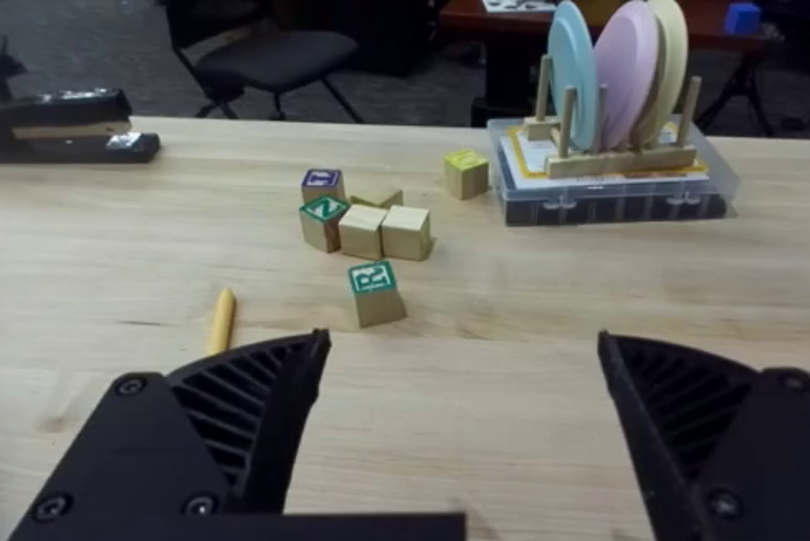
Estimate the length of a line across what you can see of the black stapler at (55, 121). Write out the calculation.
True size ≈ 6.5 cm
Opposite edges: (55, 93), (55, 162)
Size in pixels = 162 − 93 = 69 px
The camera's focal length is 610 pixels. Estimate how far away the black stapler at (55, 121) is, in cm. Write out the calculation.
Distance from the camera = focal length × true size ÷ size in pixels = 610 × 6.5 ÷ 69 = 57.5 cm
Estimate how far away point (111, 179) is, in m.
0.558
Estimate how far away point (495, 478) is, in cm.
32.3
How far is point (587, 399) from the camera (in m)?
0.365
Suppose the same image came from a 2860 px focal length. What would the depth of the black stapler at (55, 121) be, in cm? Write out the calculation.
Distance from the camera = focal length × true size ÷ size in pixels = 2860 × 6.5 ÷ 69 = 269.4 cm
